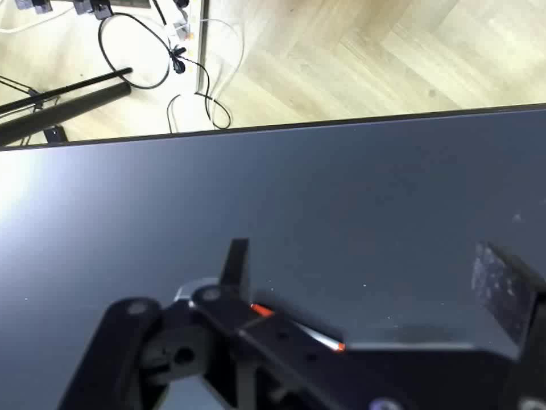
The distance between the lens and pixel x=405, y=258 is 50.9 cm.
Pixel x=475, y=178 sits 45.4 cm from the camera.
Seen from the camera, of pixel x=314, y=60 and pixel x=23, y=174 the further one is pixel x=314, y=60.
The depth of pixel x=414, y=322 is 54.9 cm.
